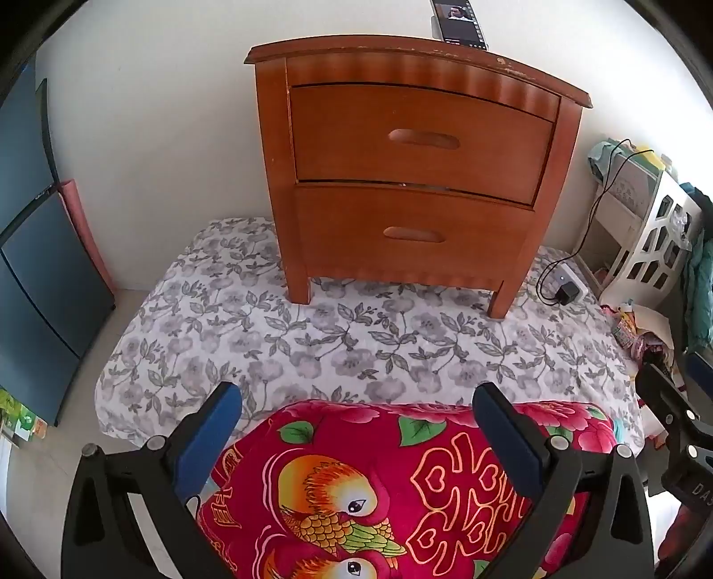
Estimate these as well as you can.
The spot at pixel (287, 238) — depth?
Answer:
0.460 m
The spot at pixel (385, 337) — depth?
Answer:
0.520 m
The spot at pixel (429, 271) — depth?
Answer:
0.481 m
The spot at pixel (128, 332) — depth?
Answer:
0.507 m
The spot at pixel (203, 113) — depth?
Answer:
0.583 m
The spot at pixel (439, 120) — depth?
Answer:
0.295 m
